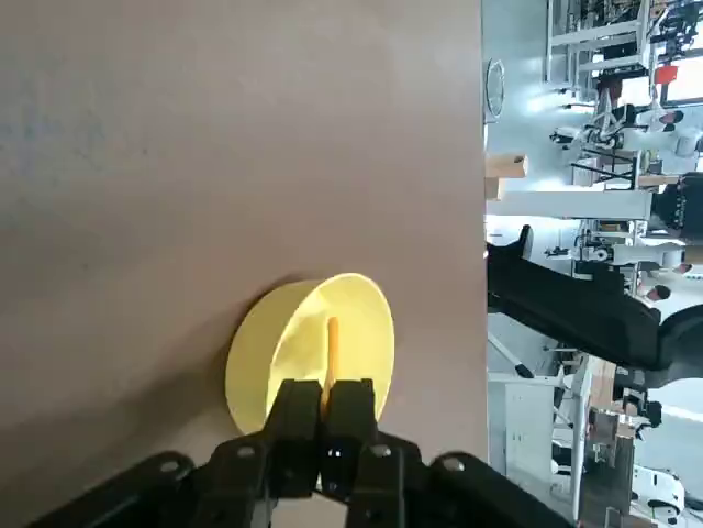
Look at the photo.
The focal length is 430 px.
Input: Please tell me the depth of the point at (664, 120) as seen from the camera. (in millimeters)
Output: About 4305 millimeters.
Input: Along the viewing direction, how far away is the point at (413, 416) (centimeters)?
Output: About 43.3 centimeters.
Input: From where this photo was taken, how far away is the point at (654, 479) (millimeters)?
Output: About 3440 millimeters.
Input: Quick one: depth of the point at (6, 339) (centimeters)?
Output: About 14.9 centimeters.
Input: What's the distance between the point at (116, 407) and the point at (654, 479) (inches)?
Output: About 175.3 inches.
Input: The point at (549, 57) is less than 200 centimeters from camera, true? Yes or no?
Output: No.
